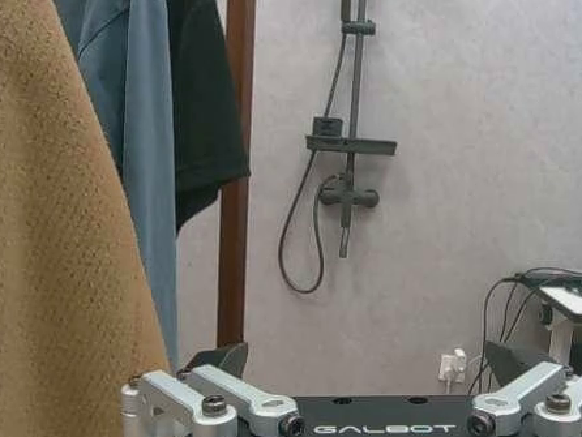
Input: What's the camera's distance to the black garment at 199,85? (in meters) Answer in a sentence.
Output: The black garment at 199,85 is at a depth of 0.492 meters.
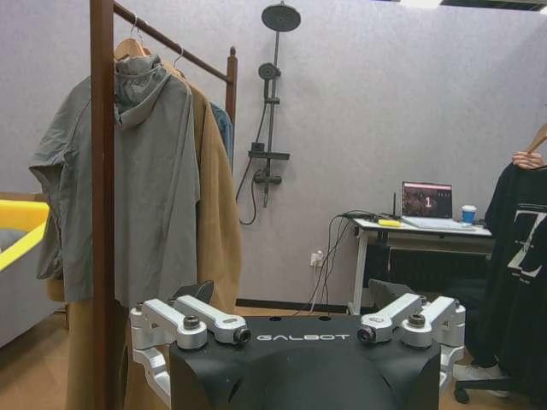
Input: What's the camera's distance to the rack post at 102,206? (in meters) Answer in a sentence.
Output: The rack post at 102,206 is at a depth of 0.822 meters.
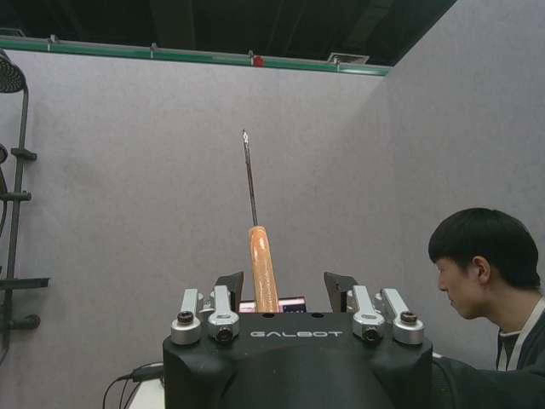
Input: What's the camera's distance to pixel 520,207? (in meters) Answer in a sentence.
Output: Pixel 520,207 is at a depth of 1.096 meters.
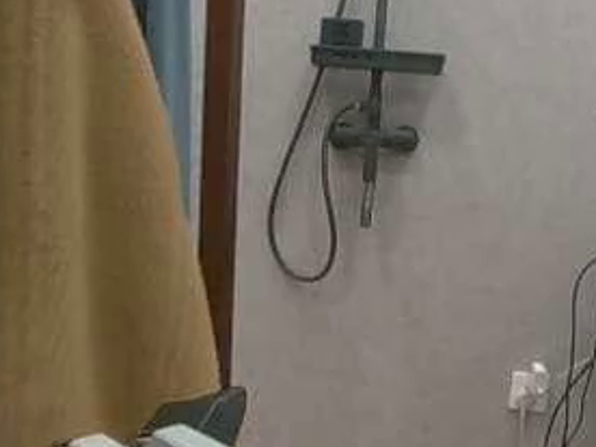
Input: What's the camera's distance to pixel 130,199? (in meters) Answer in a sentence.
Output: Pixel 130,199 is at a depth of 0.460 meters.
